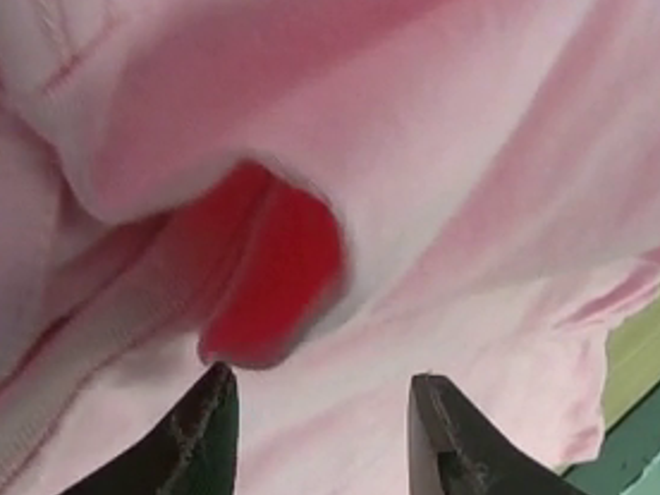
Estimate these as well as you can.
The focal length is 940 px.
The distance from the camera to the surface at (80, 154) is 10.8 centimetres.
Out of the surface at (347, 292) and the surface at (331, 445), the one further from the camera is the surface at (331, 445).
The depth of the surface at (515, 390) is 31.3 centimetres.
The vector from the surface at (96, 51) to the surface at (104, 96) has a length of 0.7 centimetres.
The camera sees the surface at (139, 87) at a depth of 10.9 centimetres.
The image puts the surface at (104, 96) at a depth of 10.5 centimetres.
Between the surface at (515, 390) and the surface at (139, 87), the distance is 23.1 centimetres.
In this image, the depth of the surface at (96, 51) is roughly 10.0 centimetres.
